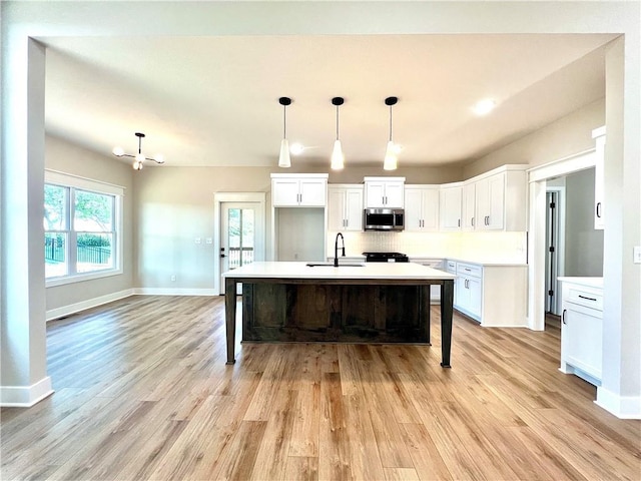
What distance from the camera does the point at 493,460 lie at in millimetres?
1599

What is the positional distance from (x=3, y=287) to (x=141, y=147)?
134 inches

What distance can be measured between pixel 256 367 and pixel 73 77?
3.17 meters

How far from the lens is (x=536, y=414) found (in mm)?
2025

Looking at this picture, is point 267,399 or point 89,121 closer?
point 267,399

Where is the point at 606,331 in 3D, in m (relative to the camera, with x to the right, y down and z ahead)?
(2.04, 0.65, 2.13)

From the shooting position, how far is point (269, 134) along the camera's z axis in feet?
13.8

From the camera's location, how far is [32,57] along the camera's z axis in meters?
2.17

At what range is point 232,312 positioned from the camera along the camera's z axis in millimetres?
2838

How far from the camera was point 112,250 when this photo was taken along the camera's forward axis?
222 inches

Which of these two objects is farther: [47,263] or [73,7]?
[47,263]

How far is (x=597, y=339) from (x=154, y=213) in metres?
6.80

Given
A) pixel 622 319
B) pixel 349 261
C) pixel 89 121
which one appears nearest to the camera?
pixel 622 319

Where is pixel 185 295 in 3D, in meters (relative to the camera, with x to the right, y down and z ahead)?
(-2.72, 1.10, 6.00)

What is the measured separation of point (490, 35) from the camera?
6.84 ft

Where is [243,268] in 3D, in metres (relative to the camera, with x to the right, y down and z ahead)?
(-0.81, 0.29, 3.15)

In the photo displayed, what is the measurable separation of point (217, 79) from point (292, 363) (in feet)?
8.96

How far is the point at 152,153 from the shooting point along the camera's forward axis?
5.20 meters

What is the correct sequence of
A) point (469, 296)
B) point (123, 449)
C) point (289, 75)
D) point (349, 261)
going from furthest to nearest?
point (349, 261), point (469, 296), point (289, 75), point (123, 449)

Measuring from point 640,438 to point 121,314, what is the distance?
224 inches

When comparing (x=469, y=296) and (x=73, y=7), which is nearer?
(x=73, y=7)

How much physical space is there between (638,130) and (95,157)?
678 cm

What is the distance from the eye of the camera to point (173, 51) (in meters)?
2.32
